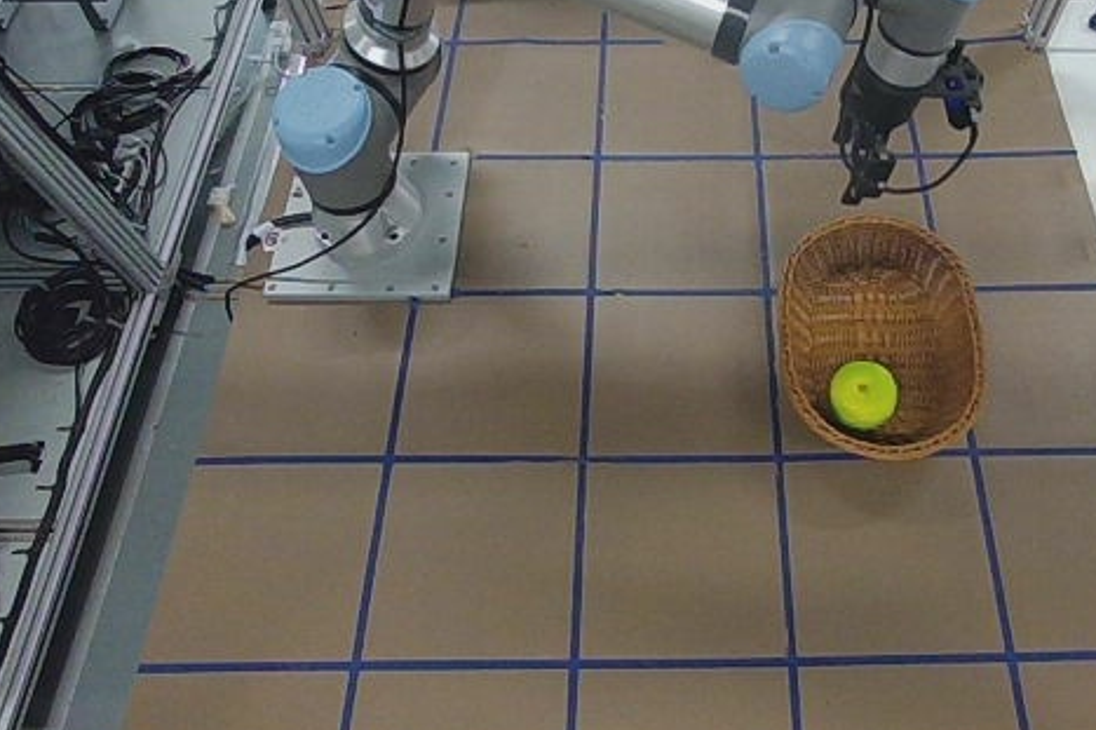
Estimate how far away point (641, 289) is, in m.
1.183
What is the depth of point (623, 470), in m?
1.056
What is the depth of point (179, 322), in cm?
206.6
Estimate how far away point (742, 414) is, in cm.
109.3
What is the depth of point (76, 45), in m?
2.343
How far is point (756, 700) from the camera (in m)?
0.927
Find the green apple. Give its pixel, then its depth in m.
(864, 395), 1.010 m
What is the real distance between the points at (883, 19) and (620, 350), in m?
0.528
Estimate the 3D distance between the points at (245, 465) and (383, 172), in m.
0.401
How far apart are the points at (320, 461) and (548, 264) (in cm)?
39.0
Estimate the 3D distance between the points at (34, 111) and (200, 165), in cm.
57.8
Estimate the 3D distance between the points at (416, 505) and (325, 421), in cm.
17.1
